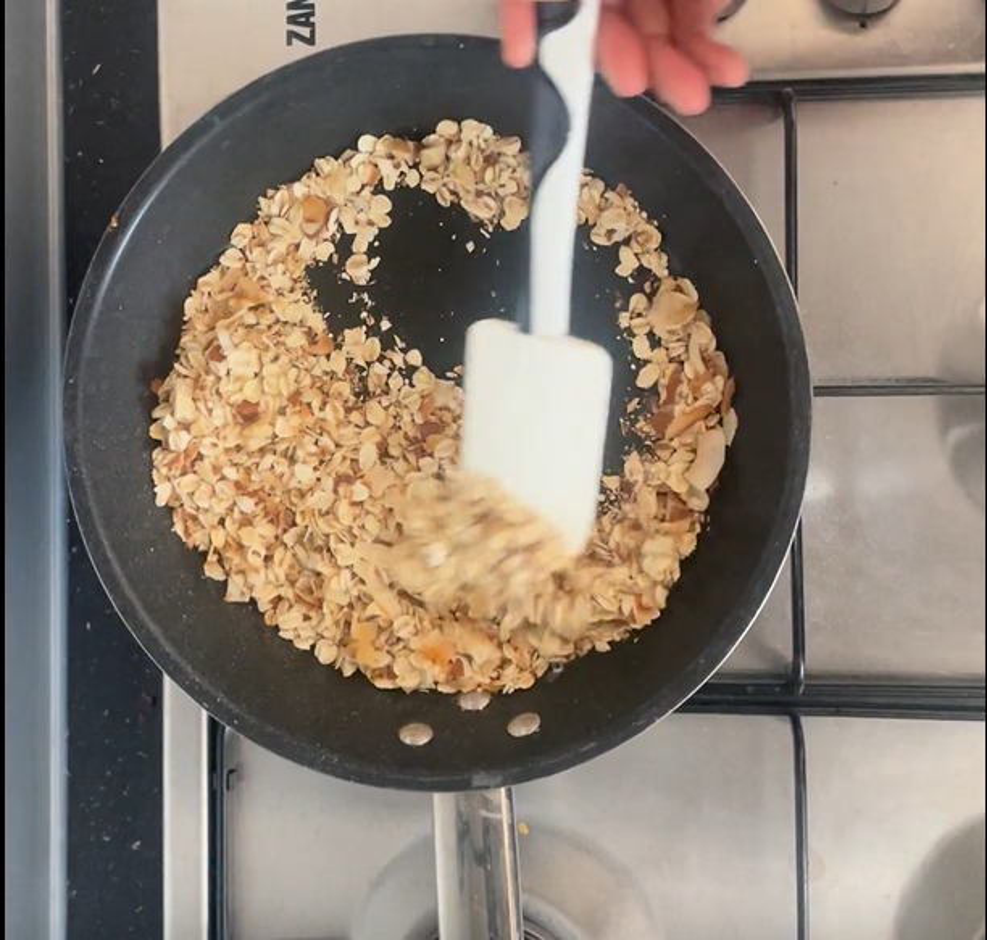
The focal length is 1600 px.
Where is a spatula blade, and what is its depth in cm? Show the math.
Position in the image: (537, 421)
Edges: (505, 321), (579, 552)
Size in the image = sqrt((579 - 505)^2 + (552 - 321)^2) = 243 px
Physical size: about 9.4 cm
Distance from the camera = focal length * physical size / size in the image = 1600 * 9.4 / 243 = 61.9 cm
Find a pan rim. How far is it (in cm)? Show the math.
Position in the image: (347, 763)
Edges: (63, 389), (786, 544)
Size in the image = sqrt((786 - 63)^2 + (544 - 389)^2) = 739 px
Physical size: about 26.2 cm
Distance from the camera = focal length * physical size / size in the image = 1600 * 26.2 / 739 = 56.7 cm
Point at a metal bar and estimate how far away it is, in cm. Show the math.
Position in the image: (791, 268)
Edges: (786, 89), (795, 694)
Size in the image = sqrt((795 - 786)^2 + (694 - 89)^2) = 605 px
Physical size: about 22.7 cm
Distance from the camera = focal length * physical size / size in the image = 1600 * 22.7 / 605 = 60.0 cm
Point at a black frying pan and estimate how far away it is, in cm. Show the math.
Position in the image: (426, 315)
Edges: (136, 192), (729, 644)
Size in the image = sqrt((729 - 136)^2 + (644 - 192)^2) = 746 px
Physical size: about 28.3 cm
Distance from the camera = focal length * physical size / size in the image = 1600 * 28.3 / 746 = 60.7 cm
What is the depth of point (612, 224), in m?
0.63
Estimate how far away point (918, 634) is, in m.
0.60
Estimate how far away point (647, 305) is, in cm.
63.8
